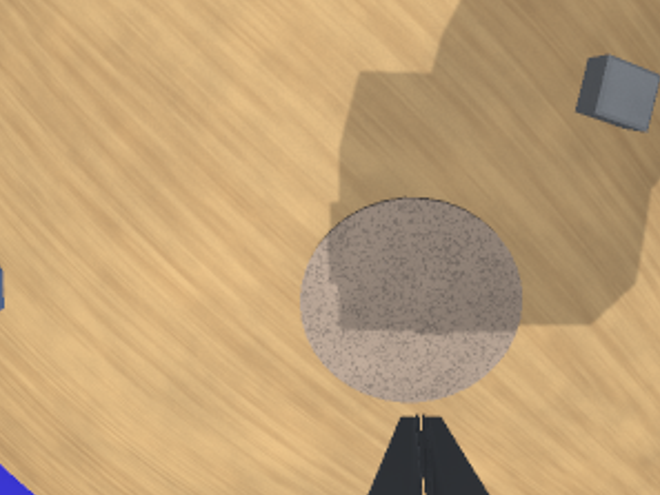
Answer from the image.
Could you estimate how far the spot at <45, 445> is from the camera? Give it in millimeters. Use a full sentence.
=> From the viewpoint of this photo, the spot at <45, 445> is 247 mm away.
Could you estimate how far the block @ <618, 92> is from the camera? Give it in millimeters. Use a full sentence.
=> From the viewpoint of this photo, the block @ <618, 92> is 133 mm away.
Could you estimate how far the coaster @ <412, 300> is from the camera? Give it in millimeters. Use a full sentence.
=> From the viewpoint of this photo, the coaster @ <412, 300> is 183 mm away.
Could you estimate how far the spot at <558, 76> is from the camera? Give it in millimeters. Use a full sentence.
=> From the viewpoint of this photo, the spot at <558, 76> is 154 mm away.
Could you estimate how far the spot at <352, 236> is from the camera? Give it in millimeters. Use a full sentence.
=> From the viewpoint of this photo, the spot at <352, 236> is 179 mm away.
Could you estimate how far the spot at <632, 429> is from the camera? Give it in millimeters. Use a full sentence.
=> From the viewpoint of this photo, the spot at <632, 429> is 194 mm away.
